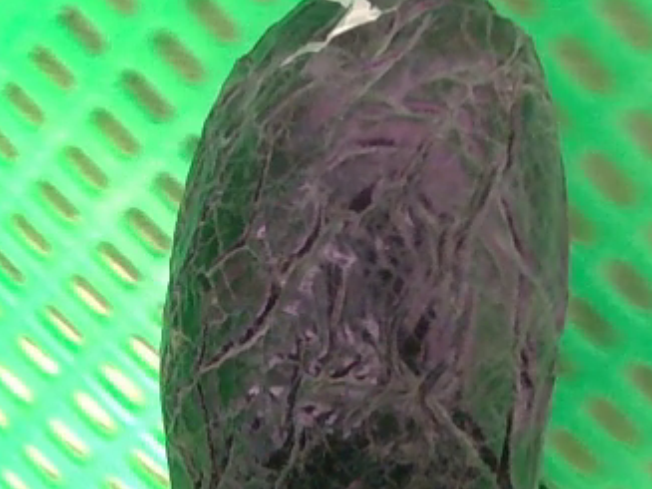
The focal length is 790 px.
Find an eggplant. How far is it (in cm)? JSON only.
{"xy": [357, 372], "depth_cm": 6.6}
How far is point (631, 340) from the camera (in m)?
0.096
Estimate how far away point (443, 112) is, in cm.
6.8
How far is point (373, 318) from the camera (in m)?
0.066
